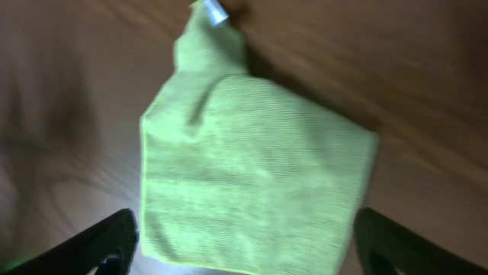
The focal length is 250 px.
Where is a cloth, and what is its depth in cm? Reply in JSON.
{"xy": [258, 160], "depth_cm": 21.9}
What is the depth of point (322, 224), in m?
0.222
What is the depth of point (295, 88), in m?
0.246
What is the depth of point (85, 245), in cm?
6.9
